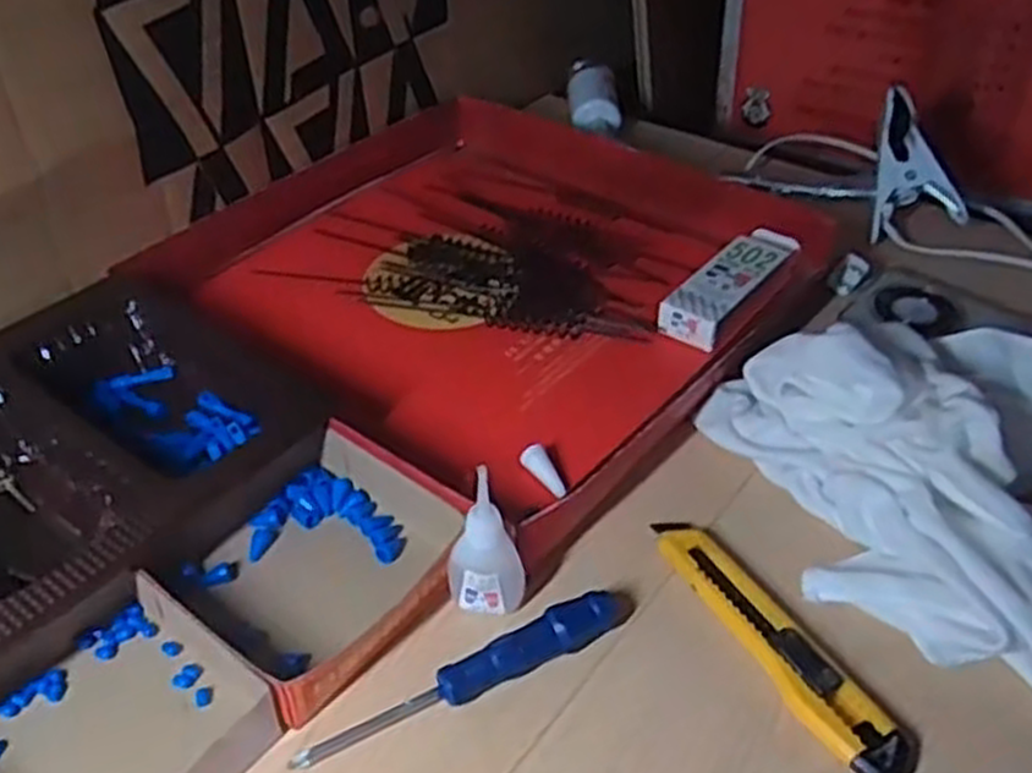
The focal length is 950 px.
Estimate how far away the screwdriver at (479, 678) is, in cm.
42.6
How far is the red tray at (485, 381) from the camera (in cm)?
65.1
